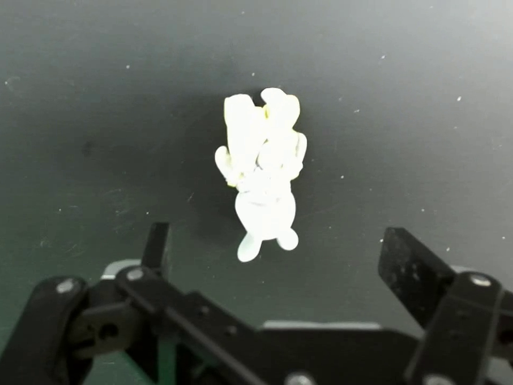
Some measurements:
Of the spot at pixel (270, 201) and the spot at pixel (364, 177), the spot at pixel (364, 177) is lower.
